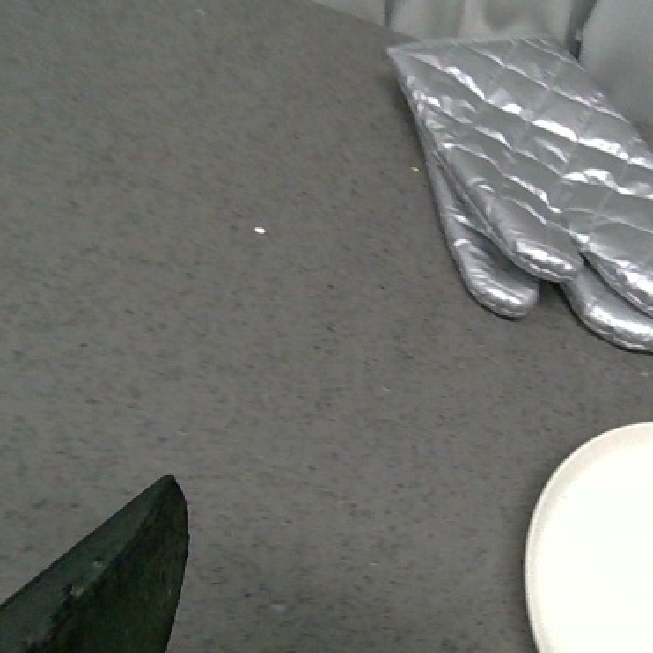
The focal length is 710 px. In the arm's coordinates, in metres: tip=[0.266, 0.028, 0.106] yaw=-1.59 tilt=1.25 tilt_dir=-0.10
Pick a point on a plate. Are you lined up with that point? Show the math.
Plate: at (618, 571)
Spot straight below the gripper: below the image
Error right in the image ~ 0.143 m
Error up in the image ~ 0.095 m
Image right, in the arm's axes = (cos(yaw), sin(yaw)) = (cos(-1.59), sin(-1.59)) = (-0.019, -1.000)
Image up, in the arm's axes = (-sin(yaw), cos(yaw)) = (1.000, -0.019)
Move = error right * image right + error up * image up = 0.143 * (-0.019, -1.000) + 0.095 * (1.000, -0.019) = (0.092, -0.145) m
New position = tip + move = (0.266, 0.028) + (0.092, -0.145) = (0.358, -0.117) m
Distance to move = sqrt(0.092**2 + (-0.145)**2) = 0.172 m
Lined up (within 0.02 m)? 0.172 >= 0.02, so no
